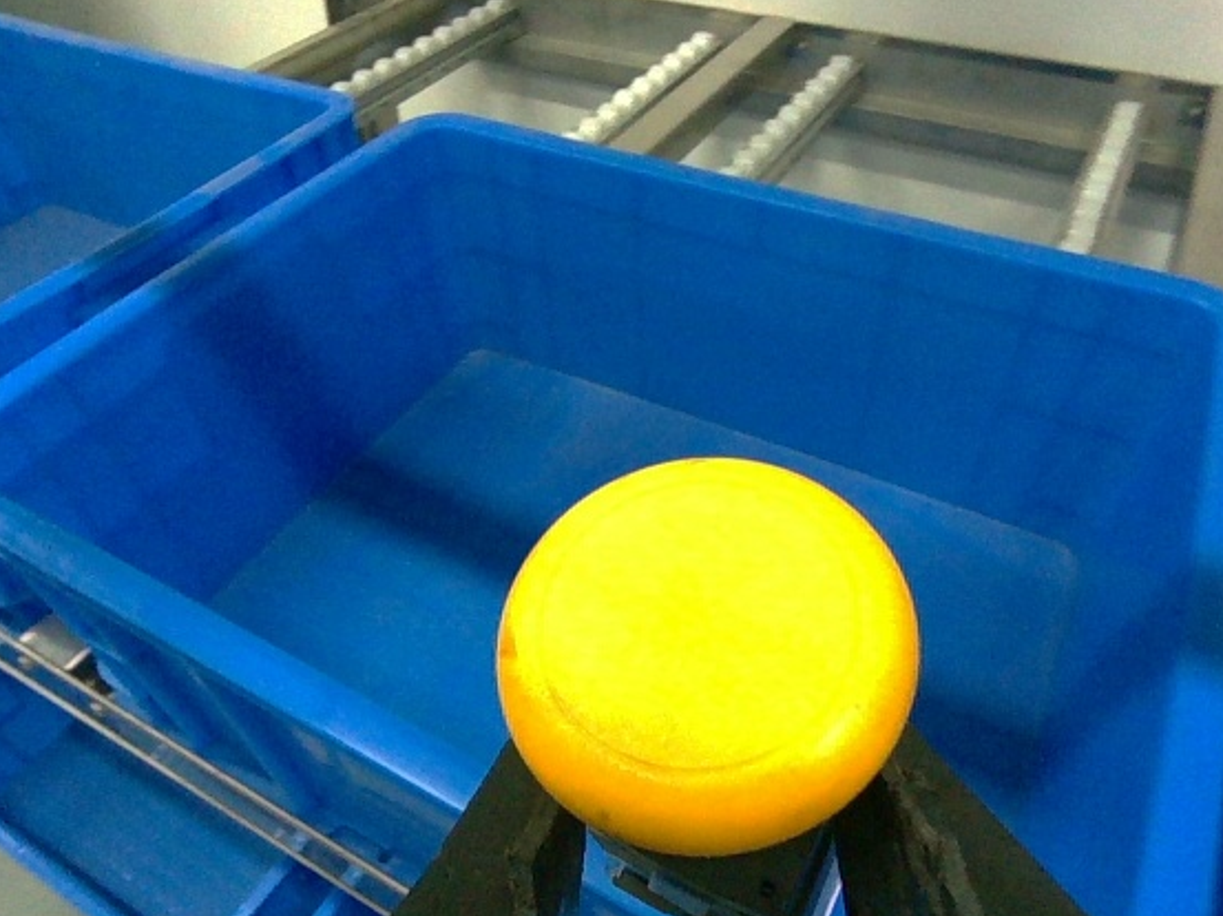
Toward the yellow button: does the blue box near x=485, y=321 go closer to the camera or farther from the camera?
closer

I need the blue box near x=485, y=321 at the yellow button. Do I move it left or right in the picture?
right

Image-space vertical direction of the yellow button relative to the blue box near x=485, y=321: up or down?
down

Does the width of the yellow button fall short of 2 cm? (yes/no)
no

